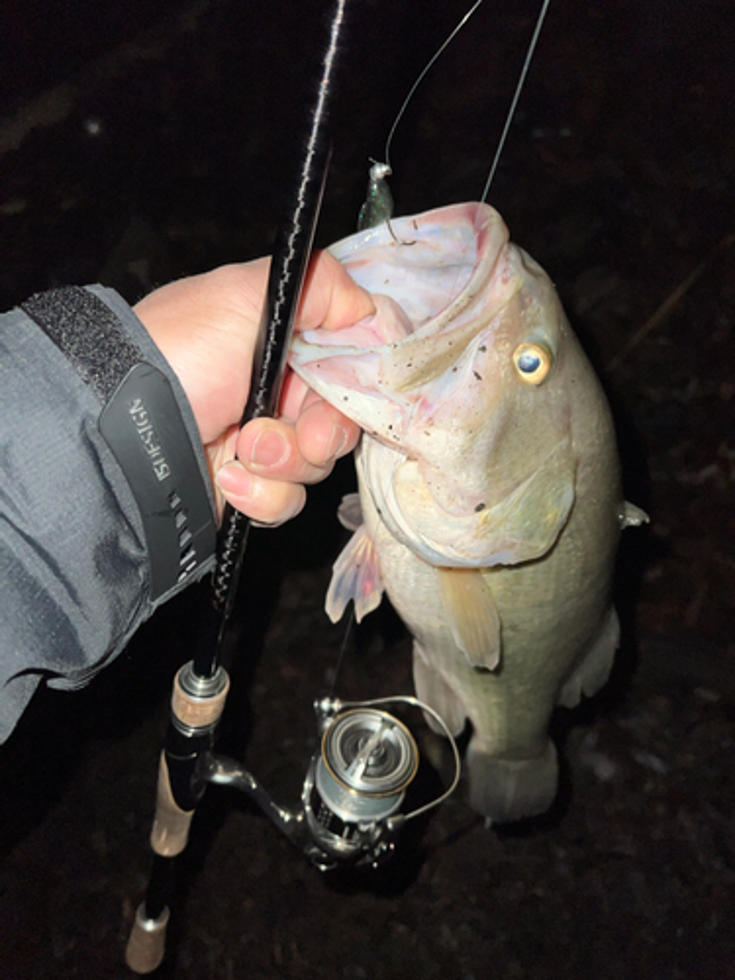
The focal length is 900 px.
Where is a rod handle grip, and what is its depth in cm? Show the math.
Pixel: (147, 941)
Edge pixels: (140, 973), (144, 902)
Size in the image = sqrt((144 - 140)^2 + (973 - 902)^2) = 71 px
Physical size ≈ 4.0 cm
Distance = focal length * physical size / size in the image = 900 * 4.0 / 71 = 50.7 cm
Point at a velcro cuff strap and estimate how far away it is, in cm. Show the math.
Pixel: (138, 432)
Edge pixels: (71, 287), (200, 565)
Size in the image = sqrt((200 - 71)^2 + (565 - 287)^2) = 306 px
Physical size ≈ 12.1 cm
Distance = focal length * physical size / size in the image = 900 * 12.1 / 306 = 35.6 cm
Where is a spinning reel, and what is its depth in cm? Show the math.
Pixel: (347, 784)
Edge pixels: (273, 822), (449, 732)
Size in the image = sqrt((449 - 273)^2 + (822 - 732)^2) = 198 px
Physical size ≈ 9.7 cm
Distance = focal length * physical size / size in the image = 900 * 9.7 / 198 = 44.1 cm
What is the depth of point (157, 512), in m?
0.375
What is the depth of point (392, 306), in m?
0.376
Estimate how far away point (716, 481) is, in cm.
67.3
